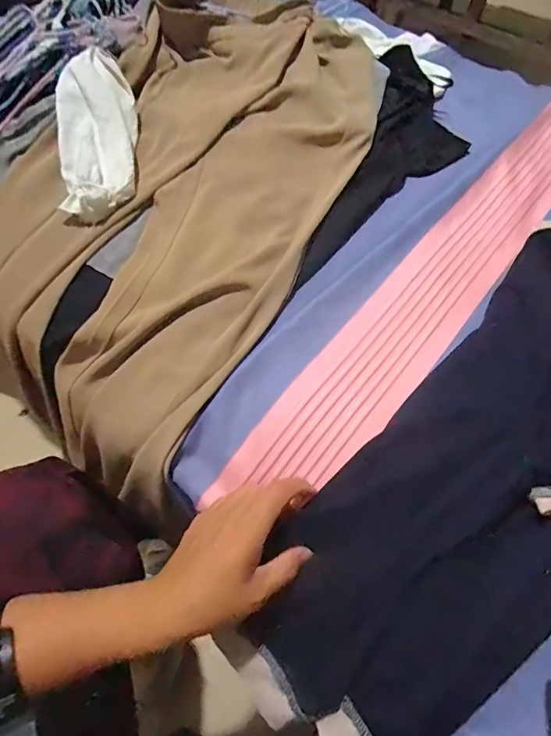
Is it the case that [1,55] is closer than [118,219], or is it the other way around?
[118,219]

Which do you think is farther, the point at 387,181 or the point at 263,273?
the point at 387,181

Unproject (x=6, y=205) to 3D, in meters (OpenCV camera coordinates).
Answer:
(-0.327, -0.197, 0.538)

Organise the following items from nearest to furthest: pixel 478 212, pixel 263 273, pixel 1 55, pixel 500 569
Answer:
pixel 500 569, pixel 263 273, pixel 478 212, pixel 1 55

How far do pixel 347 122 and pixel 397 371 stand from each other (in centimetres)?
38.3

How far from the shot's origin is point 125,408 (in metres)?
0.443

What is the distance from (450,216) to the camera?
1.836ft

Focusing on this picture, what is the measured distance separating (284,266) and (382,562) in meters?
0.306

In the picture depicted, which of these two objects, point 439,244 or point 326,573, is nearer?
point 326,573

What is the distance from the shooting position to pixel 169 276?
48.7cm

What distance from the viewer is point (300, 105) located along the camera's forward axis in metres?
0.615

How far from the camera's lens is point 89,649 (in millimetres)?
305

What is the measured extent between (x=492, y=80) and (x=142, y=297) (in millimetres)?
770

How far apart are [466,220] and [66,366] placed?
505 mm

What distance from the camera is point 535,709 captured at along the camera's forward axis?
1.088 feet

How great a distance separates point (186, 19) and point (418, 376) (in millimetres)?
684

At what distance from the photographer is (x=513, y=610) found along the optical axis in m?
0.347

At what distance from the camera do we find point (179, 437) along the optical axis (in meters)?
0.426

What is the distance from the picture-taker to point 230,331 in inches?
17.72

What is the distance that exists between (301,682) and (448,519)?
0.179 meters

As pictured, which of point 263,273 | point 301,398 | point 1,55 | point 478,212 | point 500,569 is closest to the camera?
point 500,569

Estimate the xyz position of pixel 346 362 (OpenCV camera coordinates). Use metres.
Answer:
(0.072, -0.005, 0.449)

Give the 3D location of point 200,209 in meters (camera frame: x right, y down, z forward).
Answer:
(-0.089, -0.190, 0.529)
